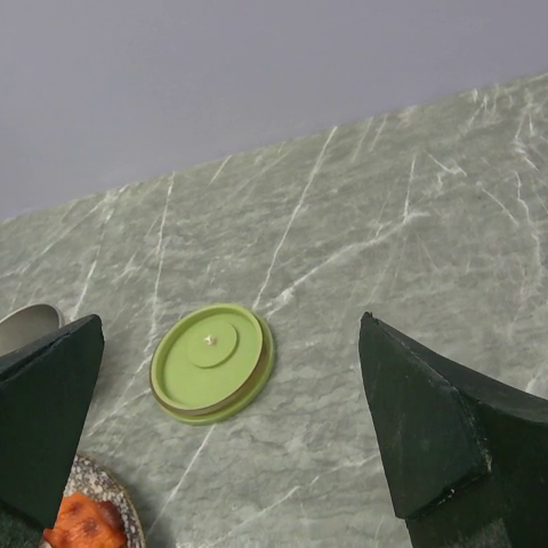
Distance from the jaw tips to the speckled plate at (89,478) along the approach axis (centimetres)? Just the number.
1.5

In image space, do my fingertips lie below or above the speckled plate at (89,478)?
above

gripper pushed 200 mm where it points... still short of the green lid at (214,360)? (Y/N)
N

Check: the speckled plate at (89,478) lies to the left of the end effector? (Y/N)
Y

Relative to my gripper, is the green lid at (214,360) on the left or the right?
left

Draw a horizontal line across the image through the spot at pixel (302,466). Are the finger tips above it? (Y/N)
Y

